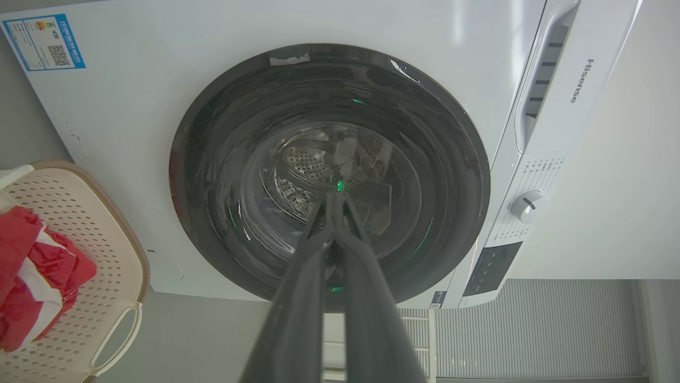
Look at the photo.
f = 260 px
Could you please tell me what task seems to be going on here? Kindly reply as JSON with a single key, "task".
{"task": "doing laundry with a front-loading washing machine"}
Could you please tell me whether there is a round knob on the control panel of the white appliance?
Yes, there is a round knob on the control panel.
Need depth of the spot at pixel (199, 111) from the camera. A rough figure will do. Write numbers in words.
thirty-four centimetres
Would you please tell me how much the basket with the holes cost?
I'm sorry, but I can't tell the basket's price from this photo.
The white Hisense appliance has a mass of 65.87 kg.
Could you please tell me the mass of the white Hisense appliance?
It is 65.87 kg.
